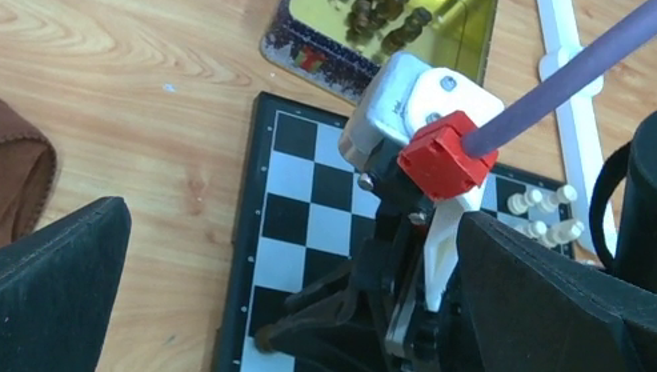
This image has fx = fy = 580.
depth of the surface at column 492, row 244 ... 12.8 centimeters
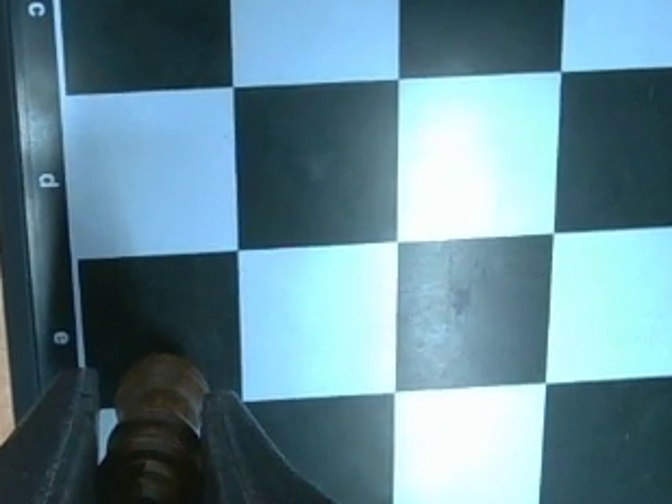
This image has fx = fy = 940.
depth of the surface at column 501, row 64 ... 18.9 centimeters
